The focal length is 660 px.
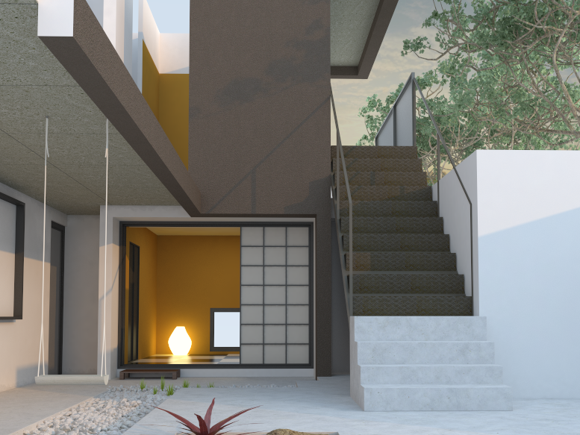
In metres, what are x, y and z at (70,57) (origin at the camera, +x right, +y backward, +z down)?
(-1.06, -3.26, -0.77)

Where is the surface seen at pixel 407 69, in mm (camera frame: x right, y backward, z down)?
(3630, -20888, -4571)

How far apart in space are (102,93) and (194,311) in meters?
7.92

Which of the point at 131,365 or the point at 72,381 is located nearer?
the point at 72,381

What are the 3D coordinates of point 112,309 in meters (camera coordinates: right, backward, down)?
(-2.24, -8.23, 1.16)

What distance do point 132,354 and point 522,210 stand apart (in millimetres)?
5907

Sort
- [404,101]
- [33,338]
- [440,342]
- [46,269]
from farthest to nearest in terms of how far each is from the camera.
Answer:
[404,101]
[46,269]
[33,338]
[440,342]

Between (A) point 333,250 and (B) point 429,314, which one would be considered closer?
(B) point 429,314

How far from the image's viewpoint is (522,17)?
7643 mm

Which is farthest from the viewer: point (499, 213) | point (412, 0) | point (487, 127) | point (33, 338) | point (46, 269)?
point (412, 0)

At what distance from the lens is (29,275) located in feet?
25.2

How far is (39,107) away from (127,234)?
479 cm

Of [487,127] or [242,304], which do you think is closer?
[242,304]

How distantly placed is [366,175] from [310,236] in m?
1.26

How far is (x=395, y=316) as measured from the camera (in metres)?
5.66

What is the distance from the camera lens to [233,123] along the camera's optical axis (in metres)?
8.25

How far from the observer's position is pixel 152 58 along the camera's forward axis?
11.3m

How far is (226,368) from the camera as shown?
846 cm

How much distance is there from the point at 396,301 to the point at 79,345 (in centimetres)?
491

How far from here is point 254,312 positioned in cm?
869

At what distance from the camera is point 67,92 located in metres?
4.19

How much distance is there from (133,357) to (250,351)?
1928 mm

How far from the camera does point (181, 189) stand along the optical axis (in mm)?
6540
